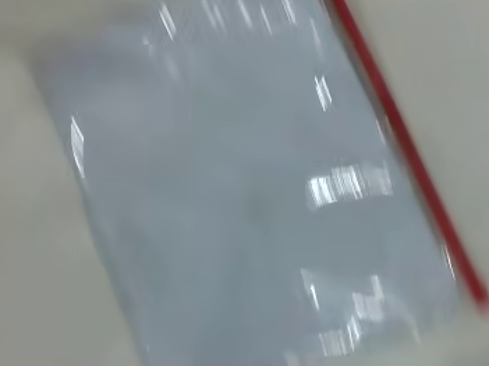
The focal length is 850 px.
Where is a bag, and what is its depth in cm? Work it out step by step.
Position in the image: (241, 188)
Edges: (153, 1), (327, 358)
Apparent size = sqrt((327 - 153)^2 + (358 - 1)^2) = 397 px
True size ≈ 28.1 cm
Depth = focal length * true size / apparent size = 850 * 28.1 / 397 = 60.2 cm
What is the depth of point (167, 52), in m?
0.596
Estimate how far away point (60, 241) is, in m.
0.585
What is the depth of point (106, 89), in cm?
59.9
